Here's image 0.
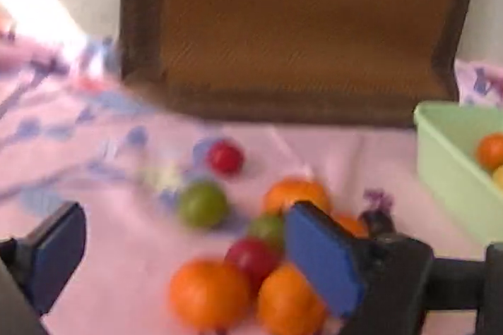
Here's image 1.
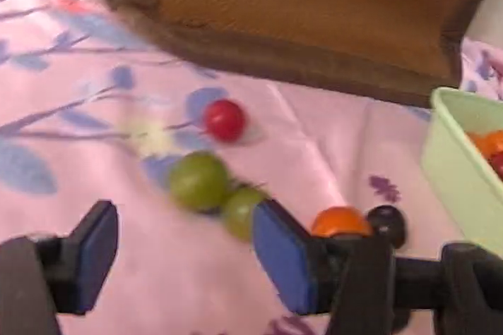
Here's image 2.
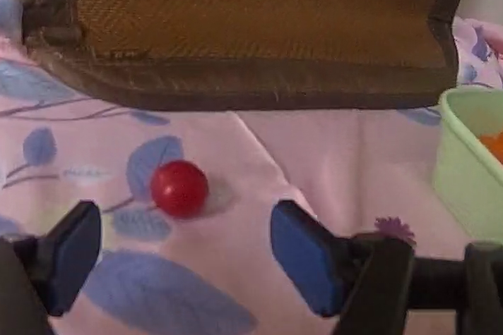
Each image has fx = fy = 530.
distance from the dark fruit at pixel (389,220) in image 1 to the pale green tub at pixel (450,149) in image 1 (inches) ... 4.0
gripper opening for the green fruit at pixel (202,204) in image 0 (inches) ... 1.2
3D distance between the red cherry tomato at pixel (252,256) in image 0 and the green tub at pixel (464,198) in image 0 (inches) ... 7.6
